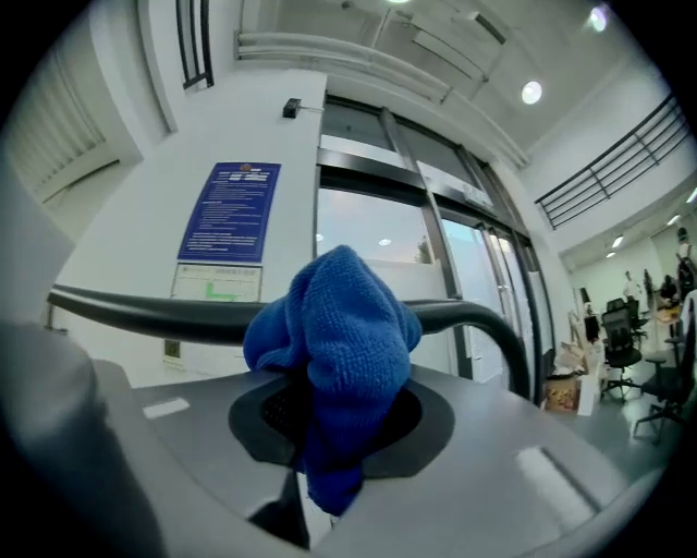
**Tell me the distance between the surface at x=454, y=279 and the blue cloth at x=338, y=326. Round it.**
approx. 1.2 metres

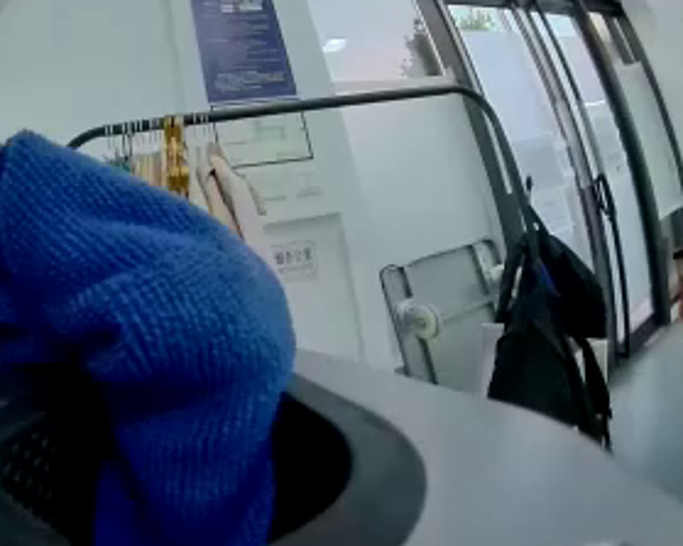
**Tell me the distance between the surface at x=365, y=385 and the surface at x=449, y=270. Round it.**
approx. 1.7 metres

